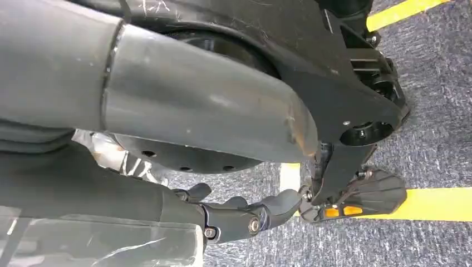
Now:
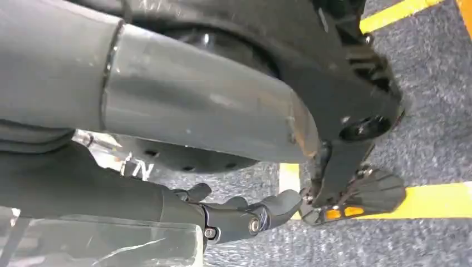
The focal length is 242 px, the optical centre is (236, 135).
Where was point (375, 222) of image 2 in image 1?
[374, 222]
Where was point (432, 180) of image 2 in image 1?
[434, 183]
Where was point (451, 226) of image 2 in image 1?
[449, 230]
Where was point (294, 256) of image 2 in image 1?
[291, 252]
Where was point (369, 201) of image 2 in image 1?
[369, 201]
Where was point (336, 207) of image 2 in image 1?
[335, 205]
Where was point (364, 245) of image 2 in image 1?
[362, 244]
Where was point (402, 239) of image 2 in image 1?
[399, 240]
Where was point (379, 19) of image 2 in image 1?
[389, 16]
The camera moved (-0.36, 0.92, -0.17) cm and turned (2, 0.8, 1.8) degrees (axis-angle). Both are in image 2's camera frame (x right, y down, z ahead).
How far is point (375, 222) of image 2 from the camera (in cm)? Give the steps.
Same point in image 1: (374, 222)
Lens distortion: small
Without the rotation = (374, 222) rotated by (-2, -0.8, -1.8) degrees = (374, 227)
Shift in y = 227 - 222 = 5 px, too small to triangulate
Estimated depth ≈ 55.2 cm
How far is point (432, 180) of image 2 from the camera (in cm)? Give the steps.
Same point in image 1: (434, 183)
Lens distortion: small
Without the rotation = (434, 183) rotated by (-2, -0.8, -1.8) degrees = (431, 185)
Shift in y = 185 - 180 = 5 px, too small to triangulate
Estimated depth ≈ 50.7 cm
